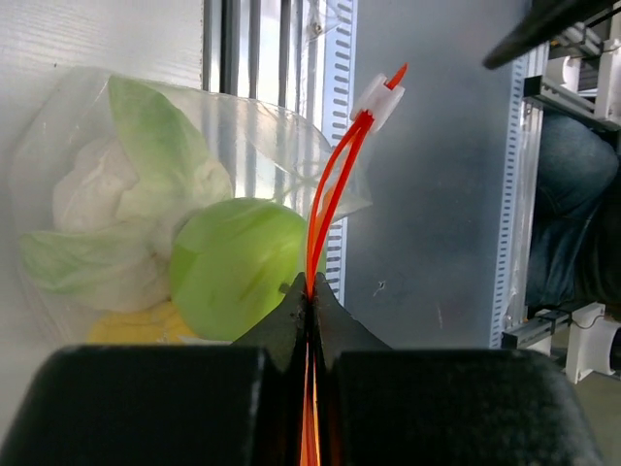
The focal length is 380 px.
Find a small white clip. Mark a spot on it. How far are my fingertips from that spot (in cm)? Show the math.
Where the fingertips would meet: pixel (309, 281), depth ≈ 14.9 cm
Small white clip: pixel (378, 99), depth ≈ 11.6 cm
Ahead = object depth − fingertip depth = 11.6 − 14.9 = -3.3 cm
Right of the fingertips ≈ 2.2 cm
Down from the fingertips ≈ -5.9 cm
Total distance = √(ahead² + right² + down²) = √((-3.3)² + 2.2² + (-5.9)²) = 7.1 cm
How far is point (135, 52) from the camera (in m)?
0.262
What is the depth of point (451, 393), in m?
0.032
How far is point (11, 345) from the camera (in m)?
0.234
